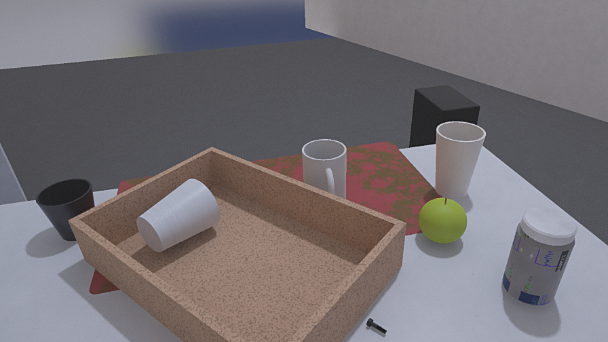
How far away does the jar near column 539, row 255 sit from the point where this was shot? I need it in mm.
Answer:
That's 467 millimeters.
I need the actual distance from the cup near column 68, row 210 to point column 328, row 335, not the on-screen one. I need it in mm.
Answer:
Estimated: 430 millimeters.
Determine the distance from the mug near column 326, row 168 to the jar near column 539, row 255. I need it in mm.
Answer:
The distance is about 308 millimeters.
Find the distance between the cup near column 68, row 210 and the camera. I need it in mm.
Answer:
Close to 615 millimeters.
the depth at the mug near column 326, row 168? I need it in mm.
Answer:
It's about 646 millimeters away.
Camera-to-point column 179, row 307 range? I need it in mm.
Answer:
Looks like 442 millimeters.
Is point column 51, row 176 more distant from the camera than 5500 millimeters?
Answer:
No
